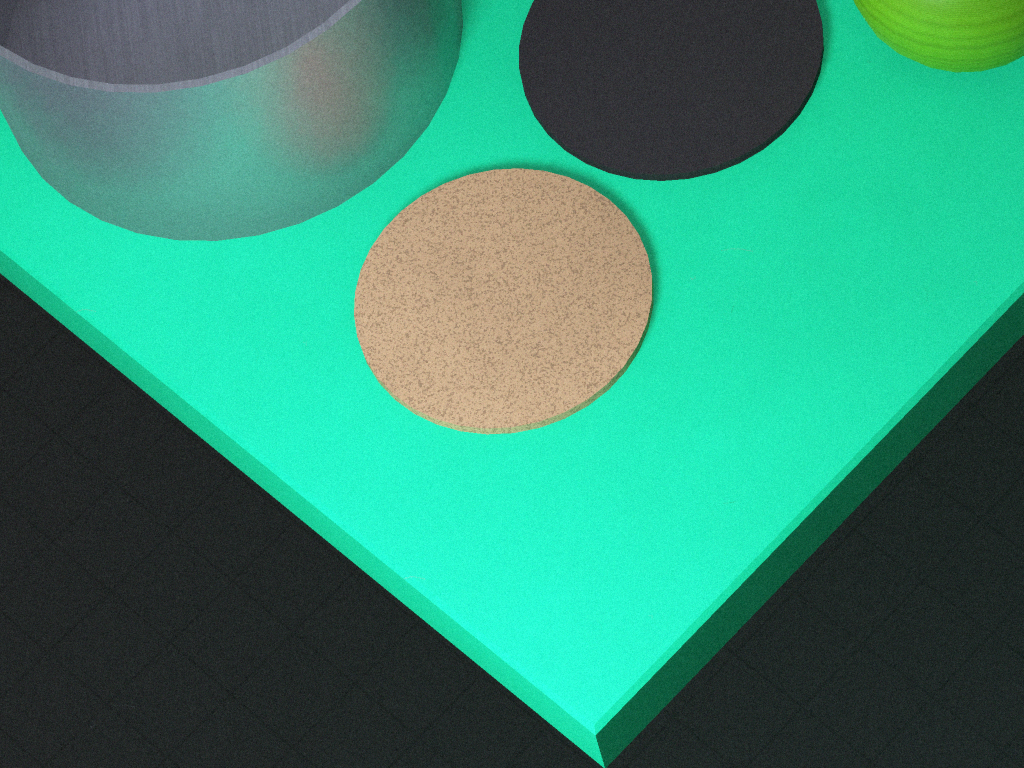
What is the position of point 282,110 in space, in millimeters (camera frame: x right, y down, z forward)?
(-74, -89, 1243)

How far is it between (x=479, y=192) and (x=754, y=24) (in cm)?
11.2

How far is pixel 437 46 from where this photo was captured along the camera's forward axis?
129.6 centimetres

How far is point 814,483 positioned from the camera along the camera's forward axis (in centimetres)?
122.6

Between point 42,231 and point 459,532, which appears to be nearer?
point 459,532

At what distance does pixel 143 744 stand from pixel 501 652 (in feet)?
3.08

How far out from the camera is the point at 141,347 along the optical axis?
1.29 meters

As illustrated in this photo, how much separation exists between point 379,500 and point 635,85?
174 millimetres

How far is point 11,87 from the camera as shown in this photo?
1256 millimetres

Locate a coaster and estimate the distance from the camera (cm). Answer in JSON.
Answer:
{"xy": [503, 301], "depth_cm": 127.1}

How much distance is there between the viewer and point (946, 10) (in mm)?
1243

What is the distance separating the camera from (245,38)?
1.34m

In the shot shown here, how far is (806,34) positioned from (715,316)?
11.2 cm

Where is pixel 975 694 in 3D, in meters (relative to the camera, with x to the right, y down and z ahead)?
(0.250, 0.167, 2.070)

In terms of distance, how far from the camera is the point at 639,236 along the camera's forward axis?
1276mm

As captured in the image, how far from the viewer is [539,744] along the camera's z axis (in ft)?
6.86
